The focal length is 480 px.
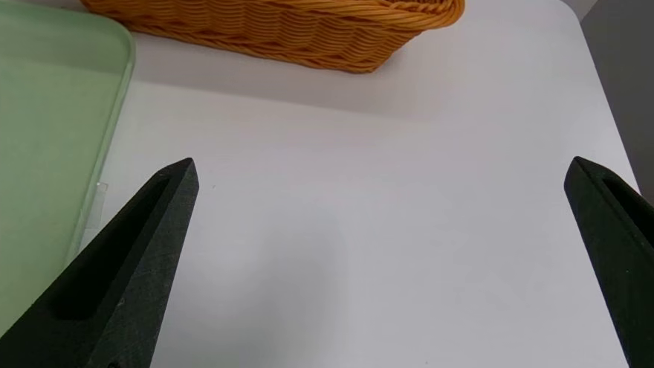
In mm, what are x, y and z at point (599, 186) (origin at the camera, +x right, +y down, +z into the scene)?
(60, 0, 104)

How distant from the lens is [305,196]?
1.047ft

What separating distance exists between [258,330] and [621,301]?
20.8cm

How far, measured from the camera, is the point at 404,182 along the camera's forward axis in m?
0.34

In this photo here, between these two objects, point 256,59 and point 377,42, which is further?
point 256,59

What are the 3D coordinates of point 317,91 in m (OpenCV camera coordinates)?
(-0.007, -0.070, 0.371)

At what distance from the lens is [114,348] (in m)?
0.07

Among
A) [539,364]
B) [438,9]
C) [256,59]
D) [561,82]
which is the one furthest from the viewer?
[561,82]

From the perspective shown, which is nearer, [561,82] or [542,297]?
[542,297]

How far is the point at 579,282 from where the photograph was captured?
32.6 cm

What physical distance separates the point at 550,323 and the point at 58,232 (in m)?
0.30

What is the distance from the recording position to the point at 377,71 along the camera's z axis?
1.300 feet

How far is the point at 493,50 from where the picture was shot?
44.2 cm

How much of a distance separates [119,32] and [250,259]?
0.19 metres

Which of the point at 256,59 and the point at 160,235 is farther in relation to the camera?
the point at 256,59

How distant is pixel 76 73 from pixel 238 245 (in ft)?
0.55

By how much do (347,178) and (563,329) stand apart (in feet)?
0.57

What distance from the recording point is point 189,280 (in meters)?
0.28

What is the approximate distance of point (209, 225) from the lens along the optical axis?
0.29 metres

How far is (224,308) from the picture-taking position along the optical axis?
271mm

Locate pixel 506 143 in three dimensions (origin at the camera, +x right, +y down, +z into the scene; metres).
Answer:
(0.144, -0.033, 0.383)

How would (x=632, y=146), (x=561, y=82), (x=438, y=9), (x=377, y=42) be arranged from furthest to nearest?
1. (x=632, y=146)
2. (x=561, y=82)
3. (x=377, y=42)
4. (x=438, y=9)

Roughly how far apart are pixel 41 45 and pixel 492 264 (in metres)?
0.34
